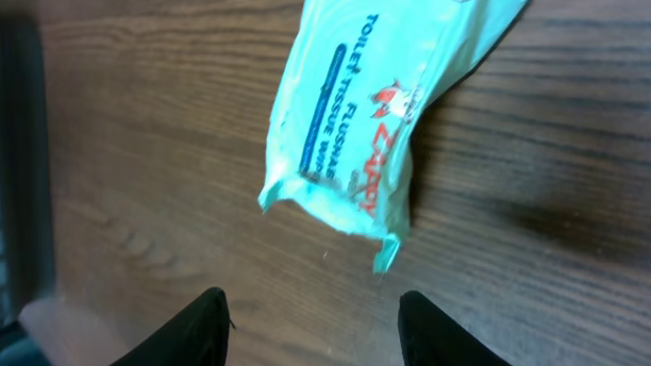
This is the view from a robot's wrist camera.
Check which of the spot at x=39, y=216 and the spot at x=219, y=206 is farther from the camera. Reply in plain English. Answer: The spot at x=39, y=216 is the farther one.
What's the spatial distance between the spot at x=216, y=337 and the spot at x=219, y=206? No need to be exact. Reply in plain English. Answer: It comes to 129 mm.
What distance is the spot at x=598, y=90 from the camera at? No need to be exact. Reply in plain English. Answer: Somewhere near 102 mm.
Is the spot at x=222, y=211 farther from the camera than the spot at x=631, y=178? Answer yes or no. Answer: Yes.
